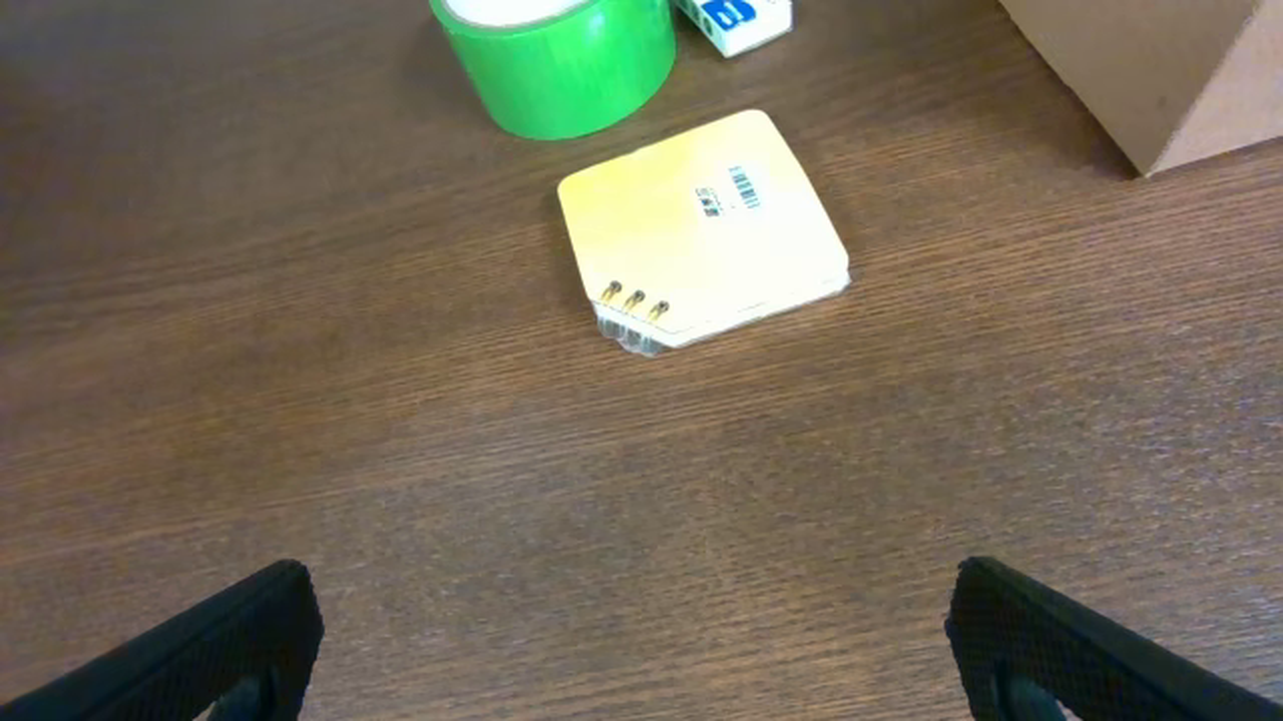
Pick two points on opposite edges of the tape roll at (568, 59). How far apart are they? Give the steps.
True span ≈ 8.0 cm
Edges: (466, 70), (670, 70)
Span in the image = 670 - 466 = 204 px
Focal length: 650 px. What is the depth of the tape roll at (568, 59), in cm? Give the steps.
Depth = focal length · true span / span in the image = 650 · 8.0 / 204 = 25.5 cm
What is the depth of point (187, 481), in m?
0.228
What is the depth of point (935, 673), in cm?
15.5
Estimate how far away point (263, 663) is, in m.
0.082
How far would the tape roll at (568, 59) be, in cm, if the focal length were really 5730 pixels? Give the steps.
Depth = focal length · true span / span in the image = 5730 · 8.0 / 204 = 224.7 cm
